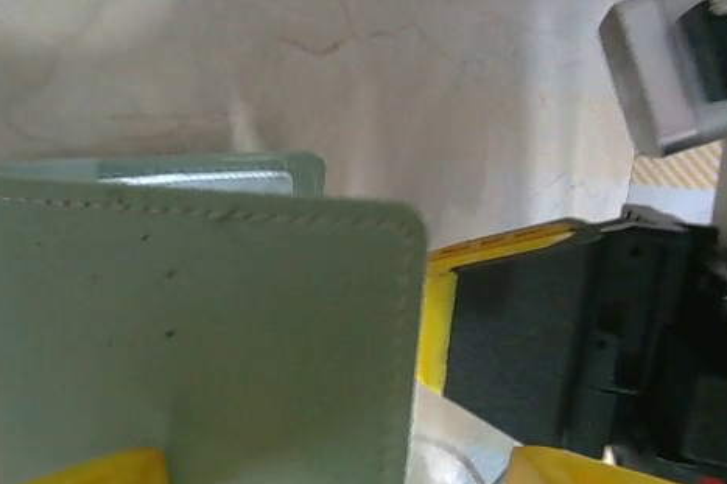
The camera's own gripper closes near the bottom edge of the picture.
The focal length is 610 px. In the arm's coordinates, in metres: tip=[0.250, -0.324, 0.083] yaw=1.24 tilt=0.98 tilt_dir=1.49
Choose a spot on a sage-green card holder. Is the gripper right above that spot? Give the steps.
Sage-green card holder: at (200, 308)
Going straight down, the gripper lands at: (335, 480)
Gap right in the image ≈ -0.012 m
Gap up in the image ≈ 0.028 m
Image right, in the arm's axes = (cos(yaw), sin(yaw)) = (cos(1.24), sin(1.24)) = (0.325, 0.946)
Image up, in the arm's axes = (-sin(yaw), cos(yaw)) = (-0.946, 0.325)
Move = gap right · image right + gap up · image up = -0.012 · (0.325, 0.946) + 0.028 · (-0.946, 0.325) = (-0.030, -0.002) m
Goal = tip + move = (0.250, -0.324) + (-0.030, -0.002) = (0.220, -0.326) m
Length of the move = √((-0.030)² + (-0.002)²) = 0.030 m
Lined up (within 0.02 m)? 0.030 ≥ 0.02, so no
